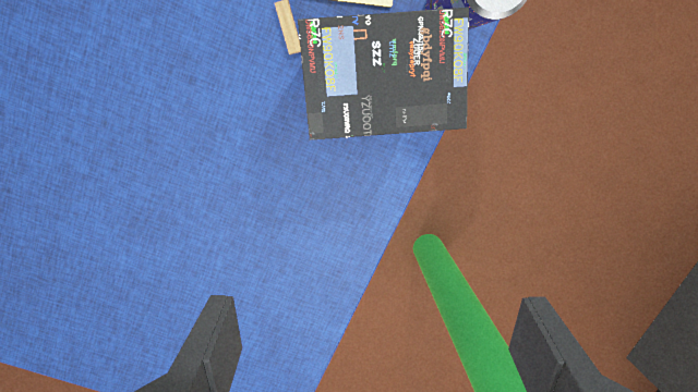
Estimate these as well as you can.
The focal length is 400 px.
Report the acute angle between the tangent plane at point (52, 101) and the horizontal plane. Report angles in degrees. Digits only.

0

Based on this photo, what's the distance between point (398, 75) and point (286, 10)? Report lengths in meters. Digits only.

0.21

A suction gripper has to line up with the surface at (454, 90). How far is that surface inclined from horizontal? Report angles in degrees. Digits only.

0

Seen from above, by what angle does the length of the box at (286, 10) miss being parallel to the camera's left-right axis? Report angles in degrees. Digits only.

75

